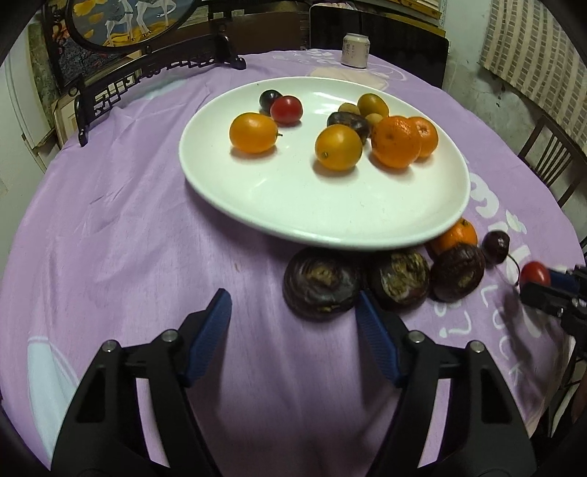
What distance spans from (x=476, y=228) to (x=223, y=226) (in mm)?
214

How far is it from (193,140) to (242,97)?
0.100 meters

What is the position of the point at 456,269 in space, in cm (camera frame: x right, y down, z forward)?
(9.3, 2.1, 10.3)

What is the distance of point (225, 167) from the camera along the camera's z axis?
17.1 cm

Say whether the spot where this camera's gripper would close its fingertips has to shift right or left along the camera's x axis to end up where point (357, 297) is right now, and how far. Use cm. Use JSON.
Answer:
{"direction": "right", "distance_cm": 3.3}

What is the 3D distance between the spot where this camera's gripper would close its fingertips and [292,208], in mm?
55

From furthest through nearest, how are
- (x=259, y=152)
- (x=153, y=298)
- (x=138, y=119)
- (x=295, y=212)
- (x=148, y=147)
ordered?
(x=138, y=119), (x=148, y=147), (x=259, y=152), (x=295, y=212), (x=153, y=298)

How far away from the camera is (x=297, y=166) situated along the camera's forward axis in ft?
0.585

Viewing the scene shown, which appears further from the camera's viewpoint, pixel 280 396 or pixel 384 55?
pixel 384 55

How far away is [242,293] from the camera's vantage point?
0.122 m

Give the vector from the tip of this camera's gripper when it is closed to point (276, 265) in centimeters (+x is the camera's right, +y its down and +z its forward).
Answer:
(-1.0, -1.5, 0.2)

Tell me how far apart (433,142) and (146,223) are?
0.843 ft

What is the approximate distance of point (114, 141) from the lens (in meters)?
0.219

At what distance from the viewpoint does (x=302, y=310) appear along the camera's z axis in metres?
0.109

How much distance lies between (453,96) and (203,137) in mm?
1766

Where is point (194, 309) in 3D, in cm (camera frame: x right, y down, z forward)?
(-5.6, 4.3, 11.4)

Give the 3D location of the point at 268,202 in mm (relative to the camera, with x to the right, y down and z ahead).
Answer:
(-17, -21, 153)

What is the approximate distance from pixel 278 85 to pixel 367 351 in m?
0.288

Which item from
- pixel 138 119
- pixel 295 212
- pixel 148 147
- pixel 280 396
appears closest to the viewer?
pixel 280 396

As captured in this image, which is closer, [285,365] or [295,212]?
[285,365]

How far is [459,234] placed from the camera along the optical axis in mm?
119

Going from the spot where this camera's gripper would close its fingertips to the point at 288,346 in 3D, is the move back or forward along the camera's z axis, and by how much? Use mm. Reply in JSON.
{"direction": "back", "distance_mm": 25}

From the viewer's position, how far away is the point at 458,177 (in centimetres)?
15.0

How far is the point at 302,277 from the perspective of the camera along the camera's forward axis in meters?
0.111

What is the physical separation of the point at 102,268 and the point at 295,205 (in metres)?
0.154

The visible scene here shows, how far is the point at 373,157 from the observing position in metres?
0.189

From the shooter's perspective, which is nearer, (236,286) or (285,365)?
(285,365)
